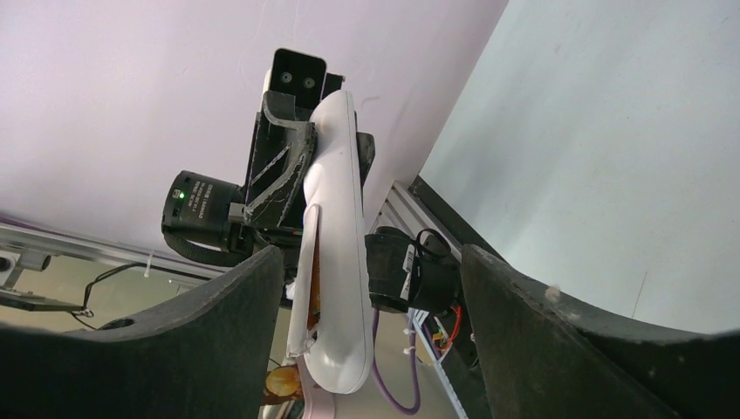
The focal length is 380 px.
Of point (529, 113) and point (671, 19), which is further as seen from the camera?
point (529, 113)

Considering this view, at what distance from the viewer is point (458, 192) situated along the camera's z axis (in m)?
0.55

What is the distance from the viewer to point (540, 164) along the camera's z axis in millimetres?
419

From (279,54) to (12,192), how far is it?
593 millimetres

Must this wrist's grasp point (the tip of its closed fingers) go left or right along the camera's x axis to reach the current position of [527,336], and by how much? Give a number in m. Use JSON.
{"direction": "right", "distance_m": 0.036}

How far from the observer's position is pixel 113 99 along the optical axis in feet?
1.87

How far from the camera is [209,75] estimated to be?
23.25 inches

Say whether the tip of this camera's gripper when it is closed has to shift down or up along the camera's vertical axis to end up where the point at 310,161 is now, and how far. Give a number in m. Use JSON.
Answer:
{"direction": "up", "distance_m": 0.041}

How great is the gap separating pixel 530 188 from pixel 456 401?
0.25 metres

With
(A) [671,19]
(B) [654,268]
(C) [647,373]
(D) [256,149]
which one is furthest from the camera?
(A) [671,19]

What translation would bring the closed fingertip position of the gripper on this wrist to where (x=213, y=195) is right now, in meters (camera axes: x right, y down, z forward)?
(-0.127, -0.029, 0.149)

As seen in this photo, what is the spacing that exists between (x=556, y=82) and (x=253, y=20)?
1.467 ft

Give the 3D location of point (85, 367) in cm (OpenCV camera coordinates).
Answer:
(-3.7, 2.0, 4.8)

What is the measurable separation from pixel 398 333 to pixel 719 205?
41.8cm

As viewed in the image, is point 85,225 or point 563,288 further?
point 85,225

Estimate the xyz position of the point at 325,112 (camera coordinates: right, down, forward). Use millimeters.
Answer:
(-24, -50, 190)

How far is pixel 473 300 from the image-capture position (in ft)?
0.43

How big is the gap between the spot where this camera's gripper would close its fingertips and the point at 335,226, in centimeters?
1.9

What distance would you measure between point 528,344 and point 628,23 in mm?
422

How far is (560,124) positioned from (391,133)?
344mm

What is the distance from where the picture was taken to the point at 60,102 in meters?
0.56

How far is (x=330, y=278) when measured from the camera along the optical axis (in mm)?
143

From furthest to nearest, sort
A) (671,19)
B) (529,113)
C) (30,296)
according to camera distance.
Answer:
(30,296)
(529,113)
(671,19)

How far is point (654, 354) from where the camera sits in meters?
0.05

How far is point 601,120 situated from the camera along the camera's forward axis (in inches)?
14.39

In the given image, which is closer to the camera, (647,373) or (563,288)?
(647,373)

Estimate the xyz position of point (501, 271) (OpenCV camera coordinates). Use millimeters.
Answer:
(38, 18, 111)
